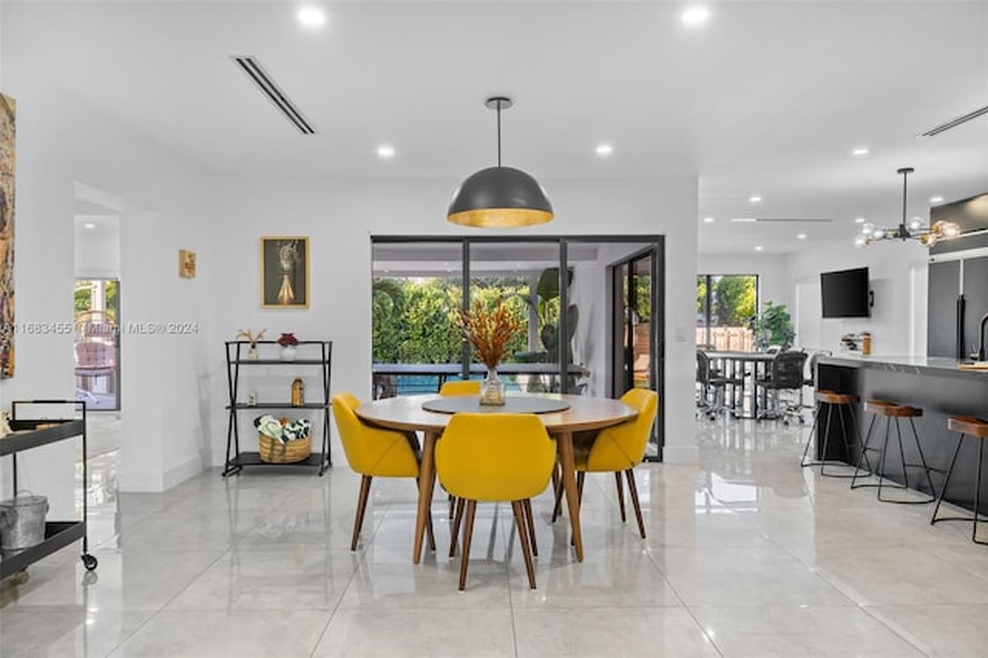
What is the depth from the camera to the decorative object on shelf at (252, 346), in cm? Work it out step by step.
Edges: (250, 329), (251, 359)
Physical size across the line of sight ≈ 24.9 cm
Size in the image = sqrt((251 - 250)^2 + (359 - 329)^2) = 30 px
Focal length ≈ 640 px
Depth = focal length * physical size / size in the image = 640 * 24.9 / 30 = 531.2 cm
